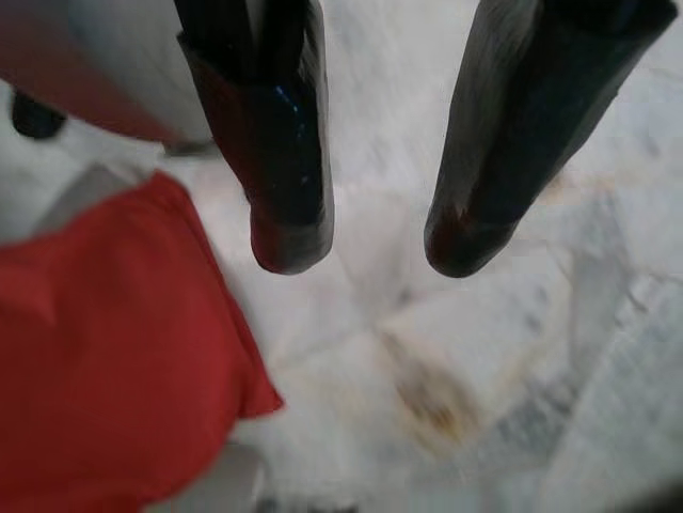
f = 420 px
Input: How far back is the surface at (581, 422) relative to the surface at (280, 197), as seen by the camera, in millimeters?
Output: Roughly 668 mm.
Input: How far back is the surface at (385, 415) relative to the surface at (79, 154), as seen by the camera, in millimeters?
Output: Roughly 95 mm.
Input: How far back is the surface at (370, 220) relative to the surface at (266, 192), as seen by the camera, in millimeters?
Output: Roughly 572 mm.
Input: Say how far the surface at (280, 197) is from the surface at (385, 415). I need it in millimeters.
Output: They're about 674 mm apart.
Input: How far back from the lens is the surface at (209, 461), in millimeters?
Output: Around 502 mm.
